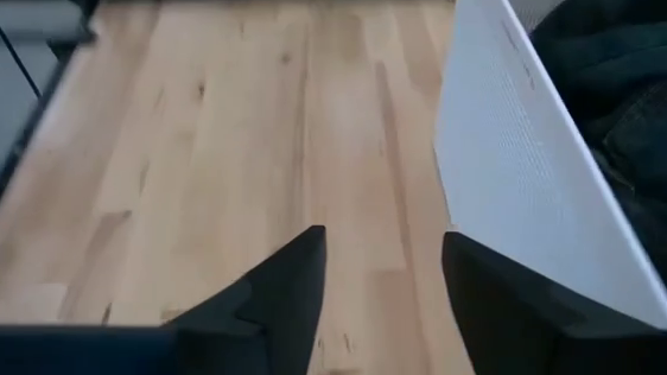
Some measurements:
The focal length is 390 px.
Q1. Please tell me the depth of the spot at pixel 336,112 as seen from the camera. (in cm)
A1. Somewhere near 47.0 cm.

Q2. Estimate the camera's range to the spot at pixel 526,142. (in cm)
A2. Looks like 21.1 cm.

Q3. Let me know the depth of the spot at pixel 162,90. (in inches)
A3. Around 19.4 in.

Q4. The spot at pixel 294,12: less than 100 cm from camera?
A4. yes

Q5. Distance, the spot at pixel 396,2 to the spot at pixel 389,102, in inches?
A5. Roughly 8.6 in.

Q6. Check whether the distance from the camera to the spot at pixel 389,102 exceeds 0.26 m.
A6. yes

